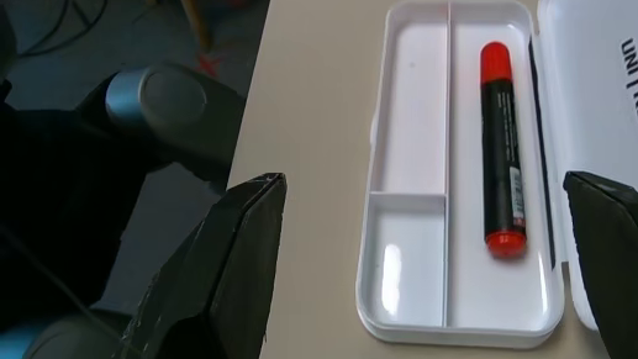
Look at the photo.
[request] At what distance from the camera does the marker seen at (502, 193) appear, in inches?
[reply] 8.7 inches
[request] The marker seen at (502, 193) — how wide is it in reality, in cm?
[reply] 1.6 centimeters
